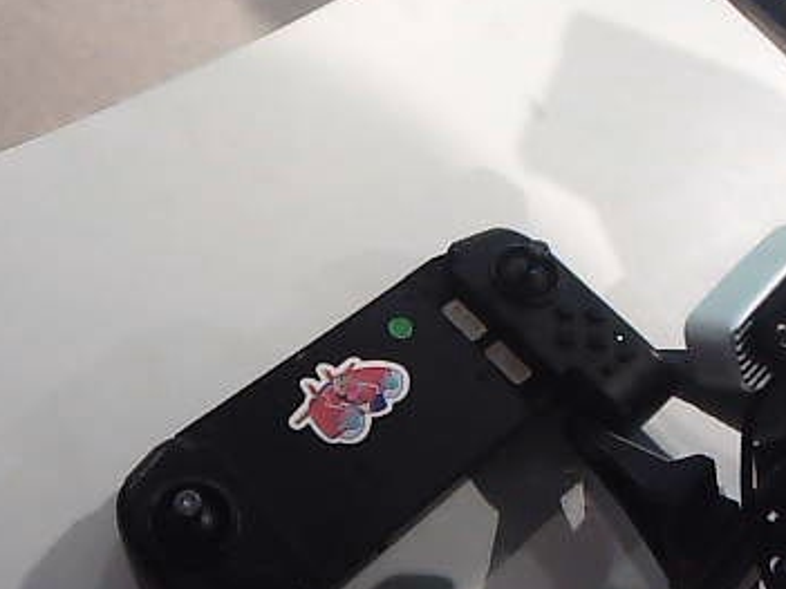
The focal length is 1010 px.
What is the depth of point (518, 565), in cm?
40.8
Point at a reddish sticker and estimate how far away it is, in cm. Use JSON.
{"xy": [352, 390], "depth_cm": 40.0}
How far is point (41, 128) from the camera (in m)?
1.296
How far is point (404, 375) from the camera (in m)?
0.408
